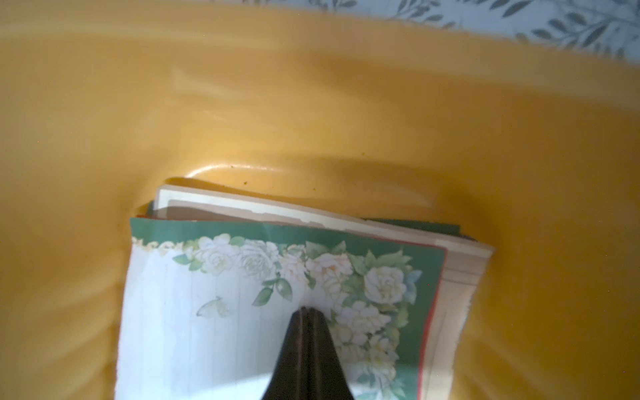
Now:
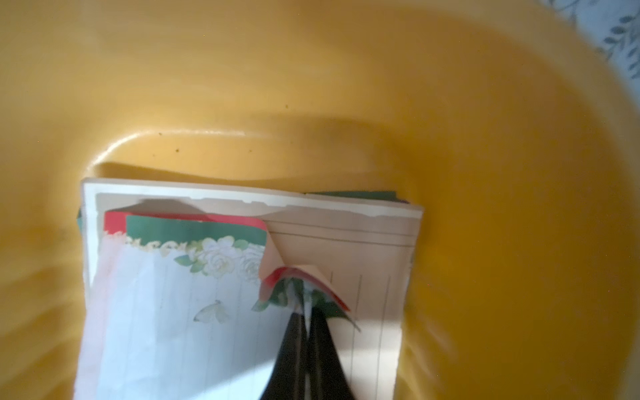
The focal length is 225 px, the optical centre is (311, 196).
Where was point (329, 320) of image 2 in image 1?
moved
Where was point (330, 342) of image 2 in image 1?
on the gripper
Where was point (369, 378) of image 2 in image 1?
out of view
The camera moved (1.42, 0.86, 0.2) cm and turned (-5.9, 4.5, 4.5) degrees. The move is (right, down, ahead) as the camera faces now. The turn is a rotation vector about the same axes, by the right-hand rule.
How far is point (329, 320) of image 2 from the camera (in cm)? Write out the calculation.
In image 1: it moved, so can't triangulate
Depth by eye: about 8.7 cm
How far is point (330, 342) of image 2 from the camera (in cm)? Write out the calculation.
In image 1: it moves with the camera, so can't triangulate
Depth by eye: about 7.7 cm
